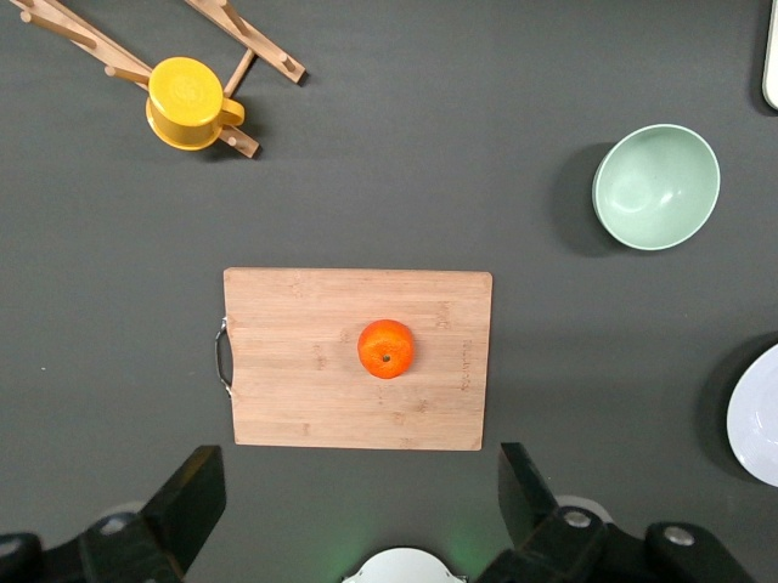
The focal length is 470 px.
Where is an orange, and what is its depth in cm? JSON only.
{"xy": [384, 345], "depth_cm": 53.4}
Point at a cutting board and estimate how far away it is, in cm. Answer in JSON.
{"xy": [304, 391], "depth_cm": 61.3}
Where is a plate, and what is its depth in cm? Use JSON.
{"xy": [751, 413], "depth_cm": 60.1}
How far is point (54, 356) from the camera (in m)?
0.618
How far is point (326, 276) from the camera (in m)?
0.580
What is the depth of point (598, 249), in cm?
57.8
